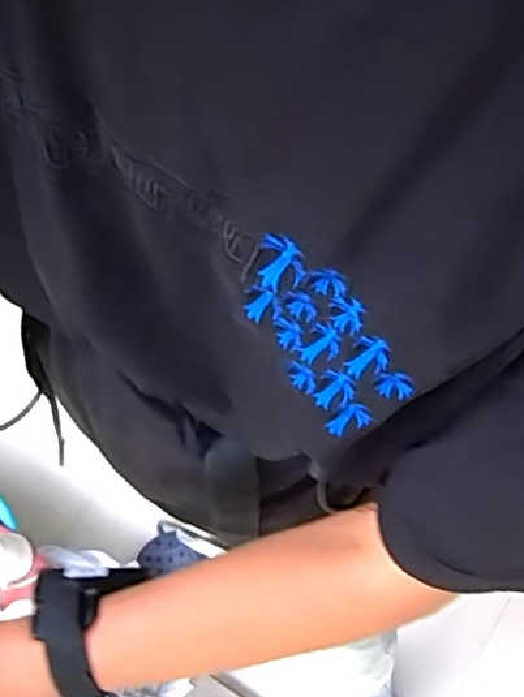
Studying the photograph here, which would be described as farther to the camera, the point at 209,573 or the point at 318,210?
the point at 209,573

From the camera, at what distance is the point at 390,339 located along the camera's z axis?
0.795ft

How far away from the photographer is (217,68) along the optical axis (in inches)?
8.25

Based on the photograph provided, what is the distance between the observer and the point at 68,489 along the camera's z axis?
55.67 inches

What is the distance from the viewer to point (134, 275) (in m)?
0.314

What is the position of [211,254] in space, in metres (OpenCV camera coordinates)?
(-0.018, -0.032, 0.283)

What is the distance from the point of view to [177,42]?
8.35 inches

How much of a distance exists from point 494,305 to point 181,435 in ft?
0.849

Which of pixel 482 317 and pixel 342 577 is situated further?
pixel 342 577

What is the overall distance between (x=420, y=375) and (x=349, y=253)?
48 mm

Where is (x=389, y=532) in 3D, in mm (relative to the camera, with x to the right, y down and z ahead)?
(59, 86, 334)

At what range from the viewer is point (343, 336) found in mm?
254

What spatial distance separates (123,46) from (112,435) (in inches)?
11.33

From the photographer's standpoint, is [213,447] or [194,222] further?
[213,447]

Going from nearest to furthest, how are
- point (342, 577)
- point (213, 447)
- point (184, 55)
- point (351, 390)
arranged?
point (184, 55), point (351, 390), point (342, 577), point (213, 447)

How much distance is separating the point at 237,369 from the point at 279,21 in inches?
7.11

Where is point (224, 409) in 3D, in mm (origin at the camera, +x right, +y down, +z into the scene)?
(-19, 33, 384)

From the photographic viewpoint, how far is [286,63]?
19.6cm

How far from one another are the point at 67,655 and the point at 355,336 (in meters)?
0.243

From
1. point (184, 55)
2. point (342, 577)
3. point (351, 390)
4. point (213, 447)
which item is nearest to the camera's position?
point (184, 55)

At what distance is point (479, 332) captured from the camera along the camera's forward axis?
227 millimetres

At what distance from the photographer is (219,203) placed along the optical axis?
0.813 feet

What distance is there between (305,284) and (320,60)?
0.077 metres
